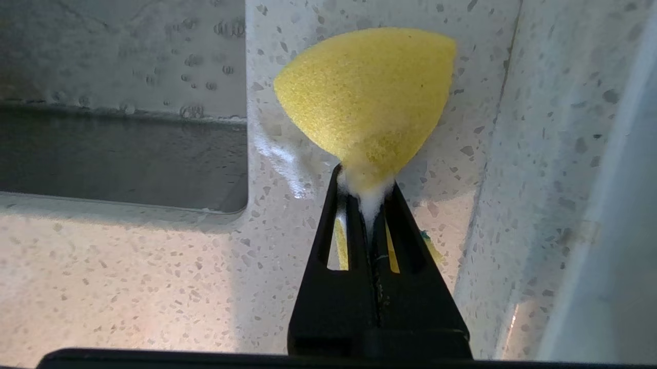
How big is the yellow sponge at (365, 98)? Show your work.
Physical size ≈ 5.5 cm
Endpoints: (315, 142), (439, 34)
Size in the image = √((439 - 315)² + (142 - 34)²) = 164 px
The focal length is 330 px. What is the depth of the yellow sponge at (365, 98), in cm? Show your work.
Depth = focal length · physical size / size in the image = 330 · 5.5 / 164 = 11.1 cm
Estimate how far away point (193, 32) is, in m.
0.34
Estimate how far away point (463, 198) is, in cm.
14.2
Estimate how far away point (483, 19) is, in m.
0.12
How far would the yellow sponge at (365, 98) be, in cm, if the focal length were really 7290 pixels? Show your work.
Depth = focal length · physical size / size in the image = 7290 · 5.5 / 164 = 244.5 cm
